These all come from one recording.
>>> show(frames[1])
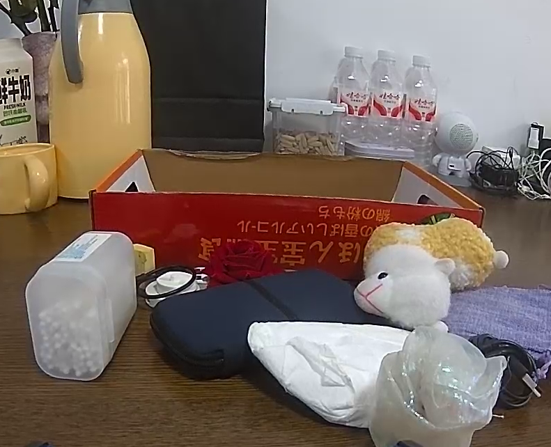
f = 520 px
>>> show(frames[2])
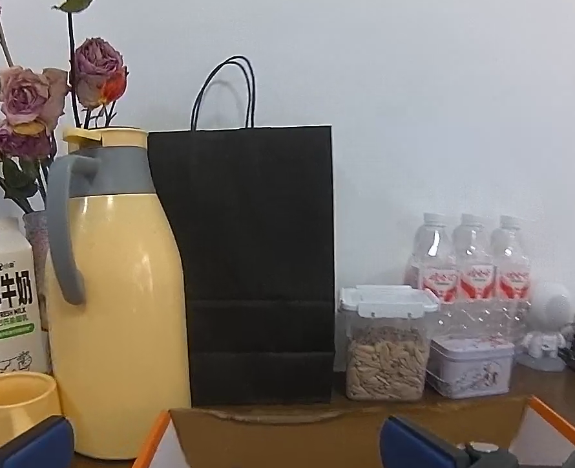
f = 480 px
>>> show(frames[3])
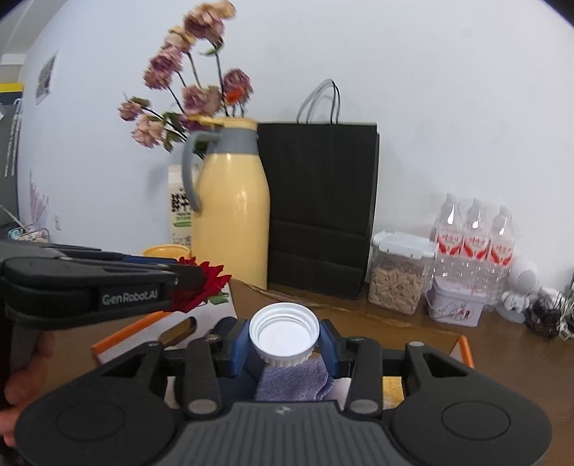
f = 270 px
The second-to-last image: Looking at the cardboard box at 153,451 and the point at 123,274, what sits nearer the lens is the cardboard box at 153,451.
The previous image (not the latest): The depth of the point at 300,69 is 65.7cm.
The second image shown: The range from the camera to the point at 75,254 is 39.0cm.
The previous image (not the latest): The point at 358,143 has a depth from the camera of 67.2cm.
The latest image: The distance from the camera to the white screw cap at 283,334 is 13.6cm.
